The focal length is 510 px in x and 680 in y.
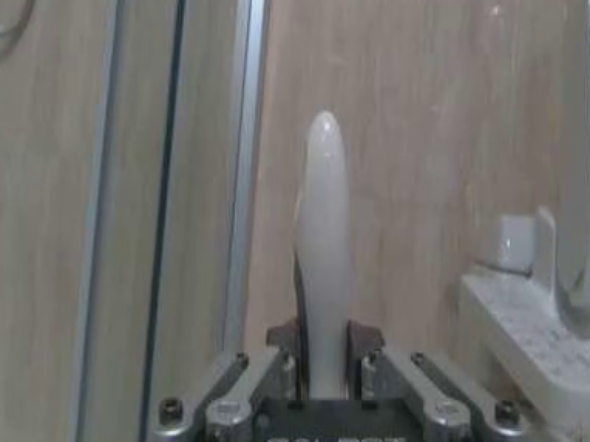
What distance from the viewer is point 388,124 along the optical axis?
2.841ft

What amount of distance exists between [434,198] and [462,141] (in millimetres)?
89

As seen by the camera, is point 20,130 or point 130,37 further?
point 20,130

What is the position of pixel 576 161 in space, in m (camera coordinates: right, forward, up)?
(0.304, 0.529, 0.048)

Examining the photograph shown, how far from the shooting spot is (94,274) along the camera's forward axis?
446mm

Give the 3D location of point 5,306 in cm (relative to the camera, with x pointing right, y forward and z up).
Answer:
(-51.7, 91.9, -11.5)

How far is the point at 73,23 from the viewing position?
925mm

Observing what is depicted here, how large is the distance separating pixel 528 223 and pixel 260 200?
42.8 centimetres

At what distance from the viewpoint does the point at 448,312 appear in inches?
33.50

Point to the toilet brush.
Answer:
[322,240]

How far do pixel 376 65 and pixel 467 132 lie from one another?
18.0cm

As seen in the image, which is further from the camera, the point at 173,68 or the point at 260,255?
the point at 260,255

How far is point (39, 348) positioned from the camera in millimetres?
912

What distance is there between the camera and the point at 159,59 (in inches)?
19.02

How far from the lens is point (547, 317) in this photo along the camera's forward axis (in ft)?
1.677

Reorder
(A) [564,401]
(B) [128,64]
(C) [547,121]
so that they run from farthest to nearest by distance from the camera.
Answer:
(C) [547,121] > (B) [128,64] > (A) [564,401]

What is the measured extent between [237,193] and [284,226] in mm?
94

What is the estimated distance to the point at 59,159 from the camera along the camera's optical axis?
92.1cm
